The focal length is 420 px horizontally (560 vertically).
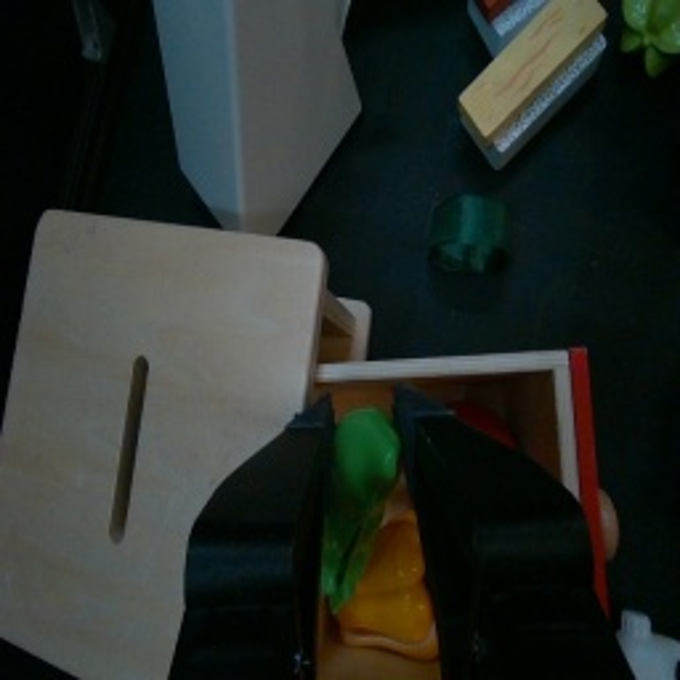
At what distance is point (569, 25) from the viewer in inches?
7.20

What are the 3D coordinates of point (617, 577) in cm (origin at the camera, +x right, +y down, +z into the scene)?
(12.3, 7.8, 18.3)

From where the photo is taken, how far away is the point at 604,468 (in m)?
0.187

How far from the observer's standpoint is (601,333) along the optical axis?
193 millimetres

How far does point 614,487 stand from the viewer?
0.186 metres

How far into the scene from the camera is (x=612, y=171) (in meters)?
0.197

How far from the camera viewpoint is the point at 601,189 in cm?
19.7

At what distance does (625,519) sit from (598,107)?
0.479 feet

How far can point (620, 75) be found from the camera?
0.653 feet

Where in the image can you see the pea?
(354, 479)

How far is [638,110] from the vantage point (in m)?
0.196

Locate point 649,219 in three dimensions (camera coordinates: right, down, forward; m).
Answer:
(0.143, -0.043, 0.191)
